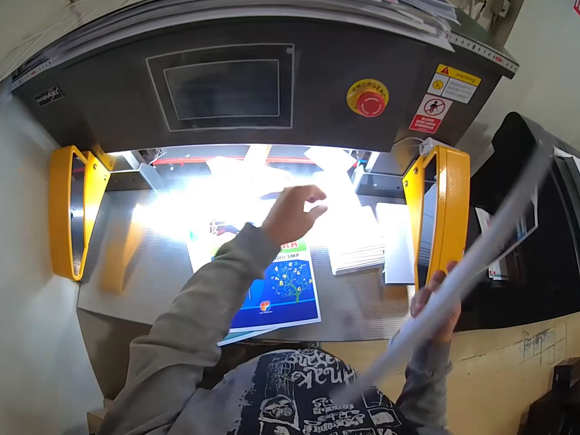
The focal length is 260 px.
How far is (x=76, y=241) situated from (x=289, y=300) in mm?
589

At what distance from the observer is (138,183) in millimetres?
577

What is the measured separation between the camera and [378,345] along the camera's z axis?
1.38 meters

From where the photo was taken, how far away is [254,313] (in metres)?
0.47

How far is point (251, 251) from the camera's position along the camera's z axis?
0.35m

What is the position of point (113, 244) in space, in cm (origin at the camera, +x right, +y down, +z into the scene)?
(-48.1, 6.7, 59.2)

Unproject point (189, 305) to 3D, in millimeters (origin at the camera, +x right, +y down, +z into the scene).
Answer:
(-133, 117, 314)

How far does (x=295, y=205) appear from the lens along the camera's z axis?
15.79 inches

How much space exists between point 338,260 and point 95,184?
0.57 metres

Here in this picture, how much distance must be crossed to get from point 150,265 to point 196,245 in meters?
0.20

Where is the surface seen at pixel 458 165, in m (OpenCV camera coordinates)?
(0.296, -0.094, 0.380)

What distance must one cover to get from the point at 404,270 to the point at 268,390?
0.39 meters

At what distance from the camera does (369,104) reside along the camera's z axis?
307mm

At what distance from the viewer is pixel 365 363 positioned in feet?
3.93

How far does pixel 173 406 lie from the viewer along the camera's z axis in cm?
19.4

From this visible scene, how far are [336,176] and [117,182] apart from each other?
552 mm

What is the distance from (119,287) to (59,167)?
357mm

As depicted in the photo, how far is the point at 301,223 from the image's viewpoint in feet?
1.30
